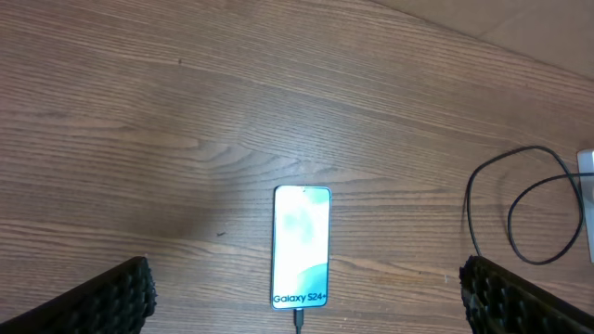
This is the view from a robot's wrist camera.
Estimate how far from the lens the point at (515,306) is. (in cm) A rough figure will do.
8

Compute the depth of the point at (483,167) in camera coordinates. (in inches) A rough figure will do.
19

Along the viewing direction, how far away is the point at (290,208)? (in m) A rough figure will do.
0.39

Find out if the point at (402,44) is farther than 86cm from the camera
no

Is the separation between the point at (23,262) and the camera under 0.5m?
yes

